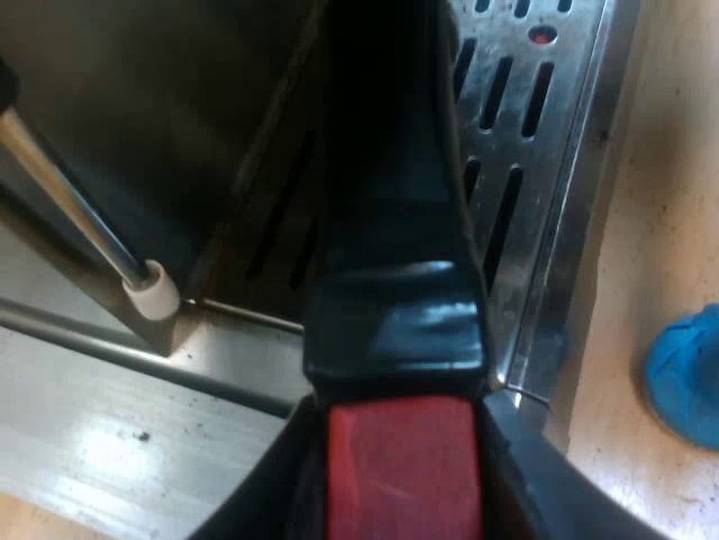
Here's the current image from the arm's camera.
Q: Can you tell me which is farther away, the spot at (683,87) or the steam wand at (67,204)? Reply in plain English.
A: The spot at (683,87) is further away.
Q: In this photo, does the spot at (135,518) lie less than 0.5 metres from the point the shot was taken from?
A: Yes.
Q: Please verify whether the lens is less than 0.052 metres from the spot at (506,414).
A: No.
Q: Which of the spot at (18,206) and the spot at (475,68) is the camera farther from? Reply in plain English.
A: Probably the spot at (475,68).
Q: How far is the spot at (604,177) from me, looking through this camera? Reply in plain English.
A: I'd estimate 0.245 metres.
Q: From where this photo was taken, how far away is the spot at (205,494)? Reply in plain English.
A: I'd estimate 0.214 metres.
